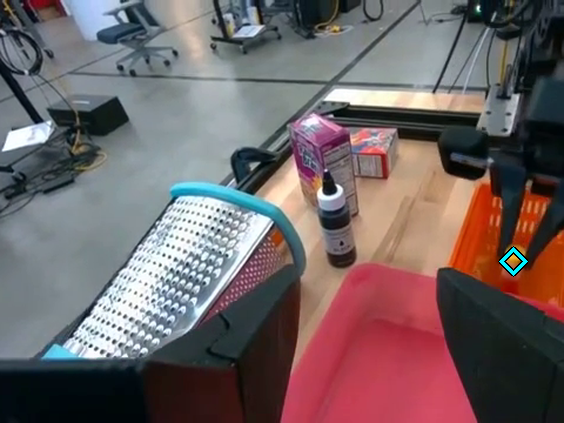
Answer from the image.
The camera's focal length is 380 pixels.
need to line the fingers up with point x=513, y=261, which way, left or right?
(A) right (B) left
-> (A) right
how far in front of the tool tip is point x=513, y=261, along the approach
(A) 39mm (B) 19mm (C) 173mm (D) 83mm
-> (C) 173mm
